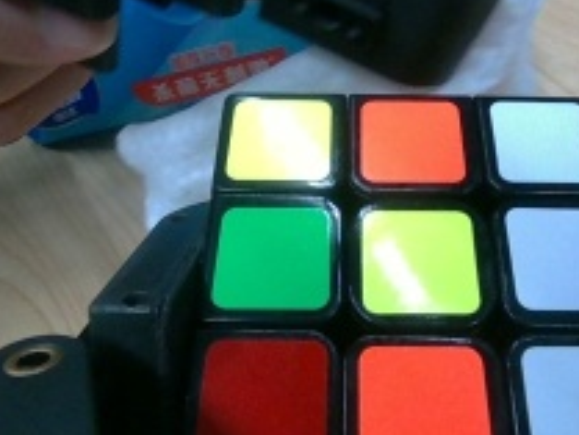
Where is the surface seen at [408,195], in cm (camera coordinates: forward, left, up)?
(8.5, -1.7, 0.3)

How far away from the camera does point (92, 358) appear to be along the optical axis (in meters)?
0.071

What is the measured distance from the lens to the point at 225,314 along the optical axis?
7.9 cm

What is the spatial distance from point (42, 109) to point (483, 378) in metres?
0.138

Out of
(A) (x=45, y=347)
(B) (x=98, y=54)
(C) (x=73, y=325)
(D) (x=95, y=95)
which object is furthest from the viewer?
(D) (x=95, y=95)

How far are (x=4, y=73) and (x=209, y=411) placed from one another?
4.32 inches

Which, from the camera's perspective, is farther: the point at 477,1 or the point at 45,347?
the point at 477,1

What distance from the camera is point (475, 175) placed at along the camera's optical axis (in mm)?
86

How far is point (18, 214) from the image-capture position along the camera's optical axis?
24.9cm

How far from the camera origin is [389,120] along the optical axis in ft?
0.304

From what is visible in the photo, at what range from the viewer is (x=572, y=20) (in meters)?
0.241

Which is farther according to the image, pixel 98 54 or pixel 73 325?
pixel 73 325

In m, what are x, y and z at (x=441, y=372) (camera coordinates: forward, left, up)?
(0.072, -0.019, -0.019)

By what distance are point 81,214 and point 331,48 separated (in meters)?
0.163

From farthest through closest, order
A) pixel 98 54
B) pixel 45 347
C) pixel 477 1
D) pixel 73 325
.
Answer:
pixel 73 325
pixel 98 54
pixel 477 1
pixel 45 347

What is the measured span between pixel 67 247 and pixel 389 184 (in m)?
0.175

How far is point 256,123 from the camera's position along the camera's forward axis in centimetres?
9.5

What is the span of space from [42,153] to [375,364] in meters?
0.231

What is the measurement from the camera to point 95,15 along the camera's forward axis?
103mm

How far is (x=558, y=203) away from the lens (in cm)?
8.2

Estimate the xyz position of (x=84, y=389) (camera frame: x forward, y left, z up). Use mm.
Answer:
(63, 21, -17)

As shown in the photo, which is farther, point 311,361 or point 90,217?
point 90,217
